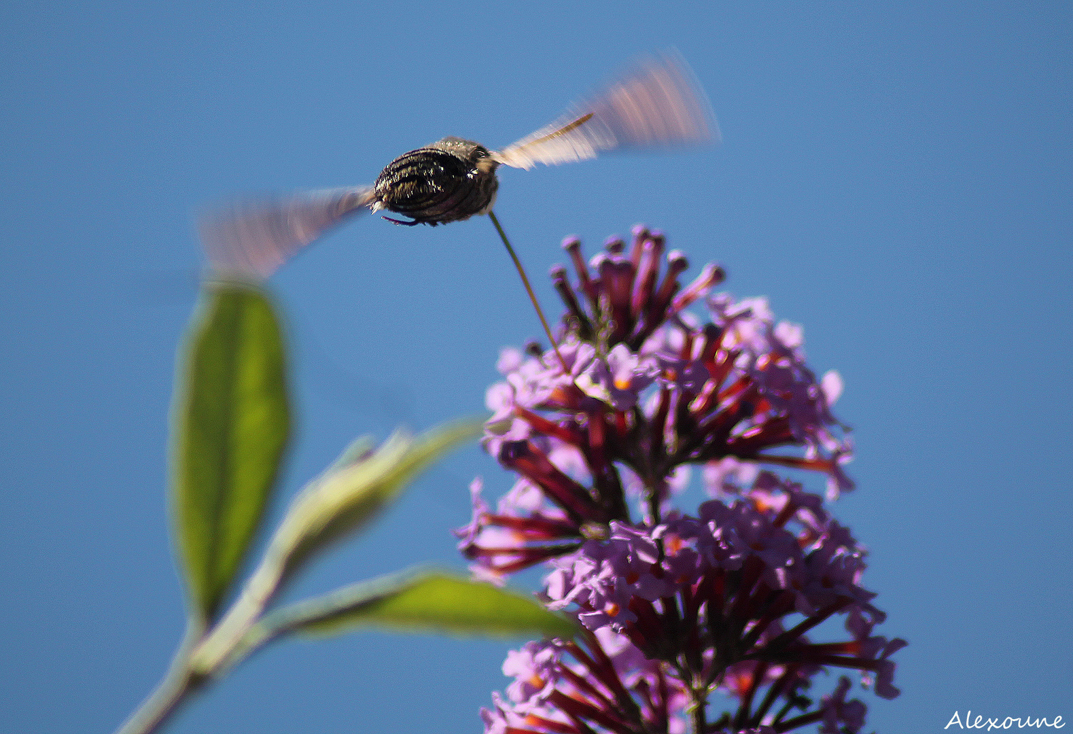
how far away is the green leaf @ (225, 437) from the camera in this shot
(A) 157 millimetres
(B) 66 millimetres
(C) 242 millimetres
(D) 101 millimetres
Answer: D
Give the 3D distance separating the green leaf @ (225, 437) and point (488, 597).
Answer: 28 millimetres
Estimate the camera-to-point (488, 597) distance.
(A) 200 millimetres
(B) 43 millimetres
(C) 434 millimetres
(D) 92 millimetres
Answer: D
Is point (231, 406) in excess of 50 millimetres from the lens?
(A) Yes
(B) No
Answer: A
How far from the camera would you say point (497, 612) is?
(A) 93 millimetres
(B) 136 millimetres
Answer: A
